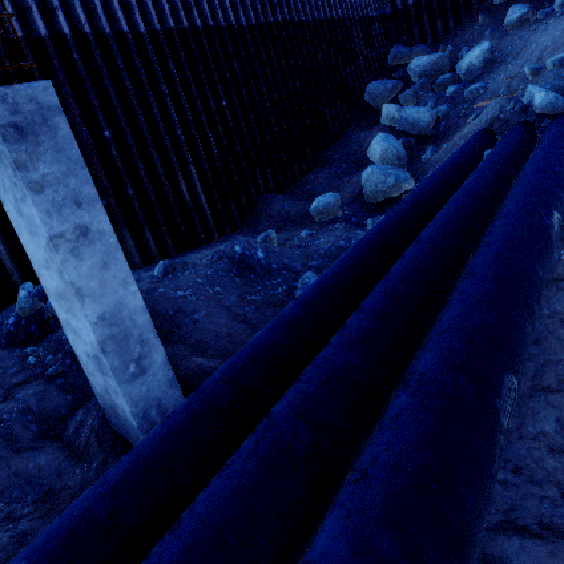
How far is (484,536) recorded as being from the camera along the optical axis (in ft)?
12.9

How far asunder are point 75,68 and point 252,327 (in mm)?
6483

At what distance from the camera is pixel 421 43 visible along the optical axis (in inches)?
806

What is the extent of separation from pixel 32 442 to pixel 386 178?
9.96m

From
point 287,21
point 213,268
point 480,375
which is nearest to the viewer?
point 480,375

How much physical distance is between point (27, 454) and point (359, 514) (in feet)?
12.6

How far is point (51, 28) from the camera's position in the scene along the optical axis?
7.72 metres

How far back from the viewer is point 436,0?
63.6ft

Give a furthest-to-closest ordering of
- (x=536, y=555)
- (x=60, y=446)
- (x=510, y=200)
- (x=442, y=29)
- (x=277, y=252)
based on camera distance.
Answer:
(x=442, y=29), (x=277, y=252), (x=510, y=200), (x=60, y=446), (x=536, y=555)

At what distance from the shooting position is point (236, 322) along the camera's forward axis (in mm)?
6436

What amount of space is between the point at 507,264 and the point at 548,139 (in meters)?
5.38

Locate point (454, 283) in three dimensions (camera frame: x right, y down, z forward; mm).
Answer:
(1842, 4, 4906)

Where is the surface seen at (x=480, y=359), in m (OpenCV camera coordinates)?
(1.32, 0.51, 3.09)

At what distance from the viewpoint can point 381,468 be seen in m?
2.40

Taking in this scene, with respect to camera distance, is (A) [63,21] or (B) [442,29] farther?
(B) [442,29]

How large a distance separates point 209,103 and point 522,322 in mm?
9792

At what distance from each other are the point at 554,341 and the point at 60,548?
584 centimetres

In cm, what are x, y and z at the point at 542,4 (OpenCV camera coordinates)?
(972, -1055, 1681)

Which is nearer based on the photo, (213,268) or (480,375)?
(480,375)

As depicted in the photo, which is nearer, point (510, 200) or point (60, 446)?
point (60, 446)

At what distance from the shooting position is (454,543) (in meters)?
2.15

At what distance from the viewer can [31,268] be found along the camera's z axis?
7.40 metres

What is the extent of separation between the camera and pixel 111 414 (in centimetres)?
438
